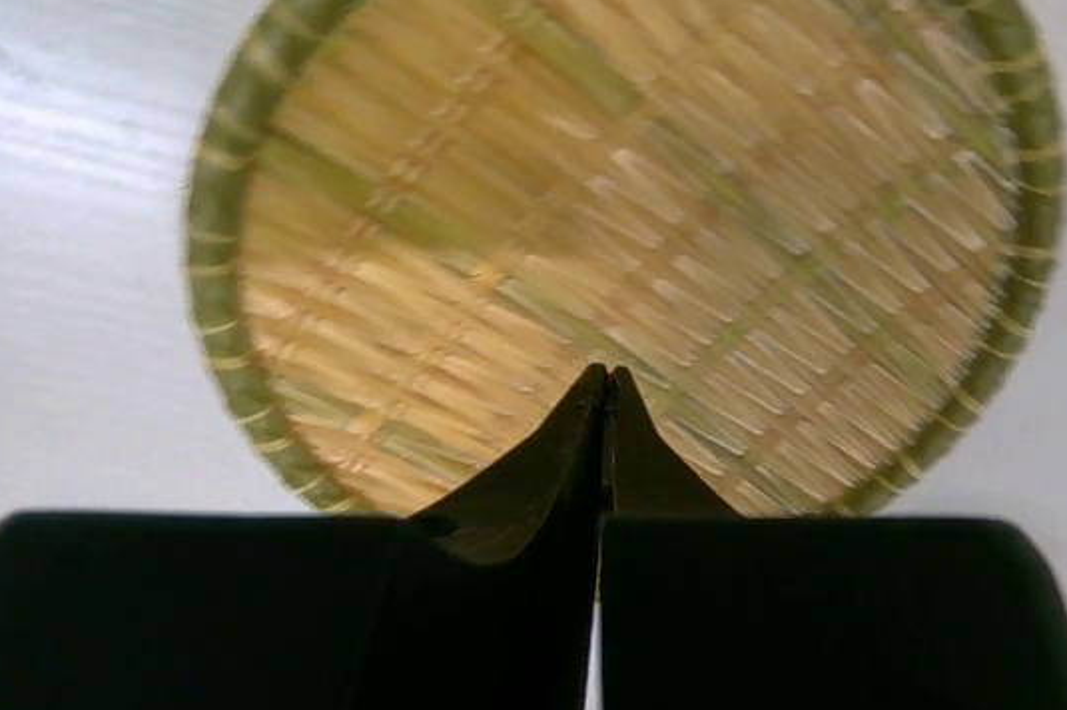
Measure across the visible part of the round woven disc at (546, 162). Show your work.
Physical size ≈ 17.1 cm
Edges: (198, 162), (1062, 162)
Size in pixels = 1062 - 198 = 864 px
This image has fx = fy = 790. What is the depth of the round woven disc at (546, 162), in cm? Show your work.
Distance from the camera = focal length × physical size / size in pixels = 790 × 17.1 / 864 = 15.6 cm
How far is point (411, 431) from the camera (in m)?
0.174
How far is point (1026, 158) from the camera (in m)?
0.164
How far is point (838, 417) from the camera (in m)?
0.189
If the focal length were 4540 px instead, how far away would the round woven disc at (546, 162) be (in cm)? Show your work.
Distance from the camera = focal length × physical size / size in pixels = 4540 × 17.1 / 864 = 89.9 cm
